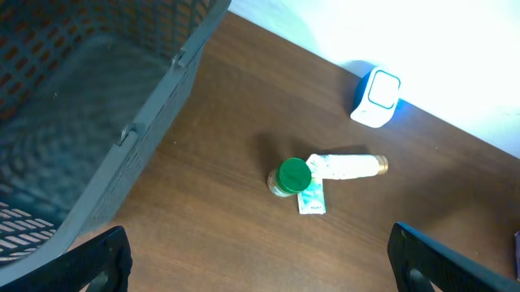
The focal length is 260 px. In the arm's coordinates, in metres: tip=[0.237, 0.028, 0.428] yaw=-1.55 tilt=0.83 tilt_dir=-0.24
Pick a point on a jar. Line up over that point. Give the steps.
Jar: at (289, 178)
Going straight down, the gripper lands at: (197, 238)
Offset right in the image ≈ 0.157 m
Offset up in the image ≈ 0.111 m
Image right, in the arm's axes = (cos(yaw), sin(yaw)) = (cos(-1.55), sin(-1.55)) = (0.021, -1.000)
Image up, in the arm's axes = (-sin(yaw), cos(yaw)) = (1.000, 0.021)
Move = offset right × image right + offset up × image up = 0.157 × (0.021, -1.000) + 0.111 × (1.000, 0.021) = (0.114, -0.155) m
New position = tip + move = (0.237, 0.028) + (0.114, -0.155) = (0.351, -0.127) m
Distance to move = √(0.114² + (-0.155)²) = 0.192 m
Lined up to begin with (within 0.02 m)? 0.192 ≥ 0.02, so no
